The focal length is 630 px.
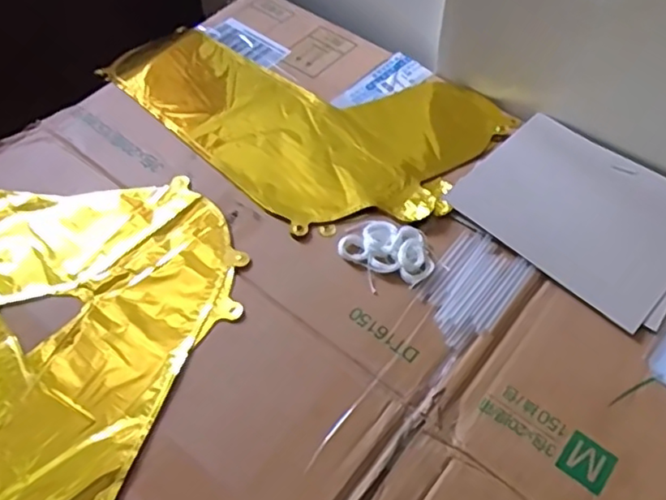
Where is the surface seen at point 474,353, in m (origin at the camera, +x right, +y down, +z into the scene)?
(0.112, 0.082, 0.494)

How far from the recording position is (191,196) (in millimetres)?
577

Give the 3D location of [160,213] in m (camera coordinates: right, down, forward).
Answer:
(-0.156, -0.033, 0.566)

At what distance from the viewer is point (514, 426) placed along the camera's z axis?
1.513 ft

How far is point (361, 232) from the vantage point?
1.816 ft

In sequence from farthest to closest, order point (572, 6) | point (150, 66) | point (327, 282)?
1. point (150, 66)
2. point (572, 6)
3. point (327, 282)

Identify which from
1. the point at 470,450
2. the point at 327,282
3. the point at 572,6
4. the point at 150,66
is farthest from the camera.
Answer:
the point at 150,66

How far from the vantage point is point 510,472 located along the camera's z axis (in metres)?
0.442

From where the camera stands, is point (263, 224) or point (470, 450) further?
point (263, 224)

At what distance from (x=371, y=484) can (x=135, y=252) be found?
0.908 ft

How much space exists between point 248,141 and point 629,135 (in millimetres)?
387

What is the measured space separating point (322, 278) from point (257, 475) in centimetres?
16.9

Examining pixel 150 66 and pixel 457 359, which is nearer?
pixel 457 359

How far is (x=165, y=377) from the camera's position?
18.88 inches

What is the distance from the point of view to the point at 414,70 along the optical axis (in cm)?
70.2

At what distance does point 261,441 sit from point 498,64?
0.433m

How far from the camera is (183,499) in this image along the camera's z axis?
17.01 inches

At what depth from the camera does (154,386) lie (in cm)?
47.5

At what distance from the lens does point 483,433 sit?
18.05 inches

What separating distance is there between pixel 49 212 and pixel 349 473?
35.1cm

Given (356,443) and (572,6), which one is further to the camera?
(572,6)

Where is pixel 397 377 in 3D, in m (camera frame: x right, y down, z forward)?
(0.049, 0.098, 0.482)

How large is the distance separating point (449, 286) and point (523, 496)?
171mm
